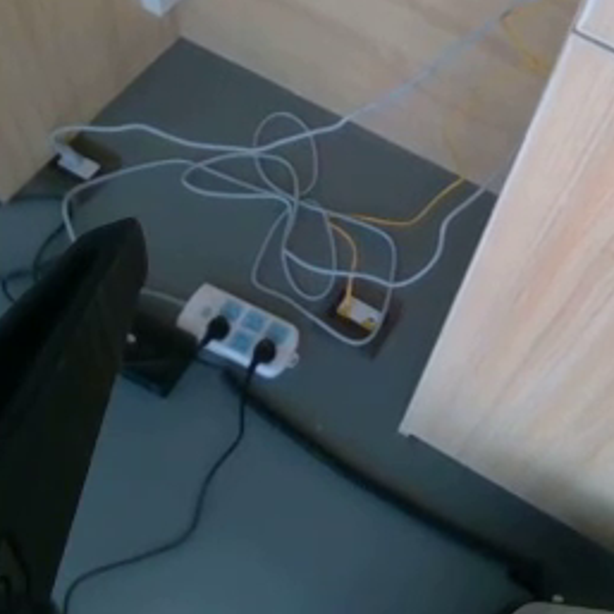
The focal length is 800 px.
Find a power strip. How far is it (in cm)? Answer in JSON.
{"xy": [211, 304], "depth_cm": 105.4}
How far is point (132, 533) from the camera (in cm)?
93.6
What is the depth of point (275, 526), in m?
0.96
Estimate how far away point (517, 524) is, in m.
1.00
